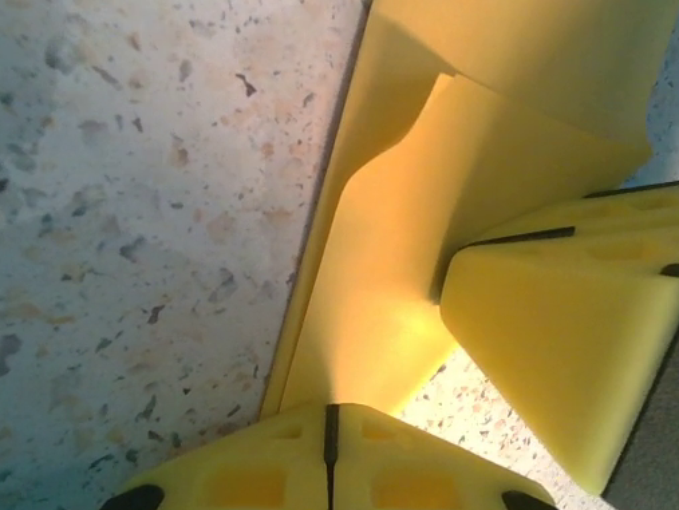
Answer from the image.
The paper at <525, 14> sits 9.4 cm from the camera.
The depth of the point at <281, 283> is 8.0 cm.
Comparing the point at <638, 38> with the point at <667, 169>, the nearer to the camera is the point at <638, 38>.
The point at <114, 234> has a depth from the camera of 6.2 cm.
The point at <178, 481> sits 6.5 cm from the camera.
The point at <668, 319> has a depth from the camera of 6.8 cm.
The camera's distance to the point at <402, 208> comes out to 8.9 cm.
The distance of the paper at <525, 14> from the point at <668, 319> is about 5.9 cm.
